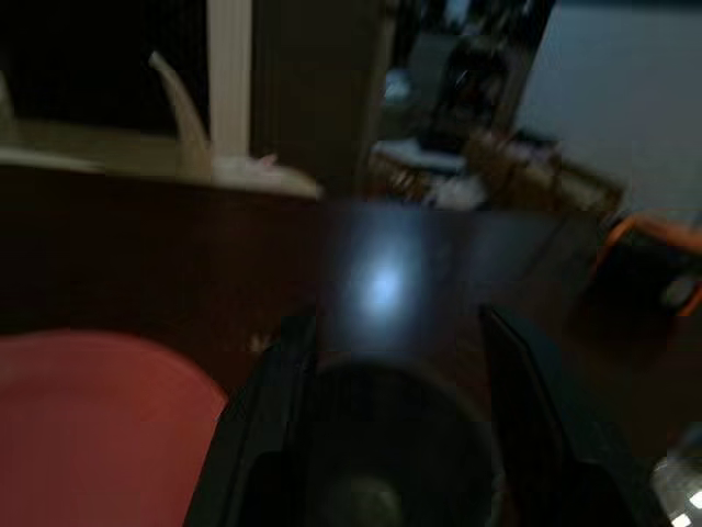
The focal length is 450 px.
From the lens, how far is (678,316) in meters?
0.418

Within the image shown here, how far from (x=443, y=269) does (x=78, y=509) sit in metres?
0.319

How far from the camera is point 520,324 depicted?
0.286 ft

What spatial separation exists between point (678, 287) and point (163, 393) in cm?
45.3

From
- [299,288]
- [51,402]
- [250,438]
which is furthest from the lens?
[299,288]

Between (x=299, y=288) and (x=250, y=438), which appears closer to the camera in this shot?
(x=250, y=438)

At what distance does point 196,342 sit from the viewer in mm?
292

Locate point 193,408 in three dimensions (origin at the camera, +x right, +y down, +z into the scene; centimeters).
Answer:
(-7.9, 7.5, 22.4)

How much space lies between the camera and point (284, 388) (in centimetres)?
7.5

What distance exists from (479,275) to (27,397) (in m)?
0.351

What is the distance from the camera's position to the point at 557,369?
8.0 cm

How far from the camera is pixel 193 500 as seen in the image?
0.063 meters

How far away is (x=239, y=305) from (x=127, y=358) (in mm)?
97

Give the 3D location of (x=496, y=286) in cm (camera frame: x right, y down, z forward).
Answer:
(13.2, 2.5, 41.3)

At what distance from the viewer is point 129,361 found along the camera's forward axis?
240 mm

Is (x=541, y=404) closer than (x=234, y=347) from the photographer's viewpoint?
Yes

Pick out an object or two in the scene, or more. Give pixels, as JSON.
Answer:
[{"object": "dark grey bowl", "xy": [378, 440]}]

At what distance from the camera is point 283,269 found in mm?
373
